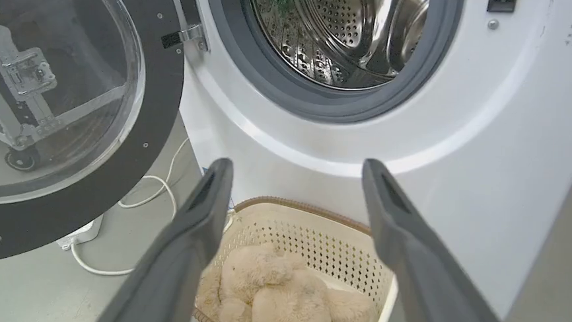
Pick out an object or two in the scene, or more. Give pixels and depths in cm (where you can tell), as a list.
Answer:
- white power strip [78,235]
- white washing machine [528,133]: 31.1 cm
- grey rubber ring [446,14]

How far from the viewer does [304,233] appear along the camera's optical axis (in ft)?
1.936

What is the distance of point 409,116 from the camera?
0.393m

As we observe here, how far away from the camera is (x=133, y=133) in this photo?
0.495 metres

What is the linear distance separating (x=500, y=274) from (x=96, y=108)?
1.954 ft

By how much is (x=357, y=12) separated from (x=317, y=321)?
62.9 centimetres

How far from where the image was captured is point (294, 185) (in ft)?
1.856

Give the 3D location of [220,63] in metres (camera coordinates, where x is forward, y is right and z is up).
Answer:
(0.530, -0.109, 0.162)

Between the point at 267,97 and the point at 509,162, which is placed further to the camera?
the point at 267,97

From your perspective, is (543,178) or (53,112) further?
(53,112)

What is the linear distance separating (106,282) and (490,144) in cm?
74.3

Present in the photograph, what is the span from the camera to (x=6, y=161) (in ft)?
1.327

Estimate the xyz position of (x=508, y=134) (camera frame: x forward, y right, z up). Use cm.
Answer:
(32.3, 22.4, 2.7)

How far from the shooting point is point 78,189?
18.41 inches

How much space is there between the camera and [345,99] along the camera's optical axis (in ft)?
1.484

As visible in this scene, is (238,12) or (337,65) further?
(337,65)

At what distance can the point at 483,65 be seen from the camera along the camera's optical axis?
31.6 cm

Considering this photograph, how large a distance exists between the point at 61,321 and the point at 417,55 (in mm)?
774
